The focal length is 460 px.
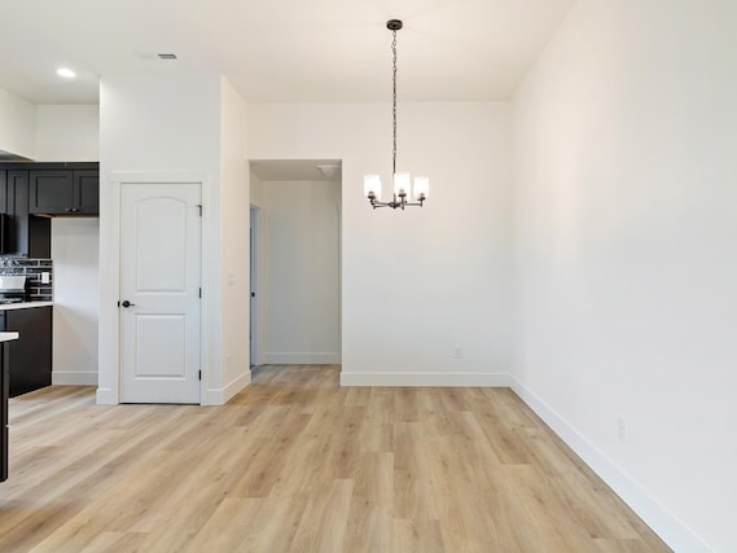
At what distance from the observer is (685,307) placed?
198 cm

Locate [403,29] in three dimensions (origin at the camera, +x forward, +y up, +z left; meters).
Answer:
(3.63, 1.96, -0.28)

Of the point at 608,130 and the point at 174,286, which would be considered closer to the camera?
the point at 608,130

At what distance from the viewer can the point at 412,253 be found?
5.16 meters

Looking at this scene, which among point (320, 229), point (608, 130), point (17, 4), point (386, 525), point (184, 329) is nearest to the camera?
point (386, 525)

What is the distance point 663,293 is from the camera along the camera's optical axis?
2.14 meters

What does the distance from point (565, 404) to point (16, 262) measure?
19.4ft

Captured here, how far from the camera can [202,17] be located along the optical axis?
11.5ft

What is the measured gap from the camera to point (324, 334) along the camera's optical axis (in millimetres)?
6490

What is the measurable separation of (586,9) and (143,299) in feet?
14.6

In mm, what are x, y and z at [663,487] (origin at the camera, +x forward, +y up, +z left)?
(2139, -1012, -1416)

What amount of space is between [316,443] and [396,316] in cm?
204

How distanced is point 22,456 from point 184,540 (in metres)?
1.85

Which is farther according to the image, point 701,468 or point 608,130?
point 608,130

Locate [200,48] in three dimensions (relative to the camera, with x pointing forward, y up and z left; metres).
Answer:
(3.99, 1.96, 1.44)

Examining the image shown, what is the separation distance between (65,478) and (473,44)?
4.34m

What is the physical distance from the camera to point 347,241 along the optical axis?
518 centimetres

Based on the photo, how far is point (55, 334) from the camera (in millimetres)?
5286

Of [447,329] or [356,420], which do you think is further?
[447,329]

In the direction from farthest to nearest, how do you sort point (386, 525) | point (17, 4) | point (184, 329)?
point (184, 329)
point (17, 4)
point (386, 525)

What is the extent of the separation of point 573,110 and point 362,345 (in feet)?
10.4

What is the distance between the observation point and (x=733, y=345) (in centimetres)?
168

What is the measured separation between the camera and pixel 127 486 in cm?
277
